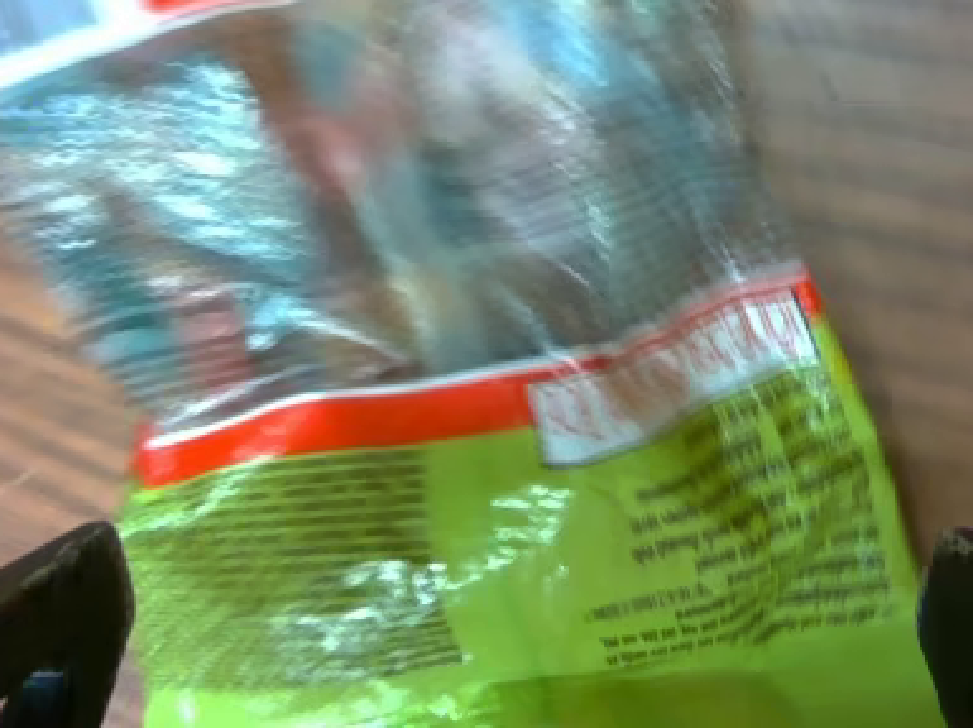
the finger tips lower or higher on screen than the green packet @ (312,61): lower
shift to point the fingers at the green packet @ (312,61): left by 4 centimetres / up by 4 centimetres
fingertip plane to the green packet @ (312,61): 7 centimetres
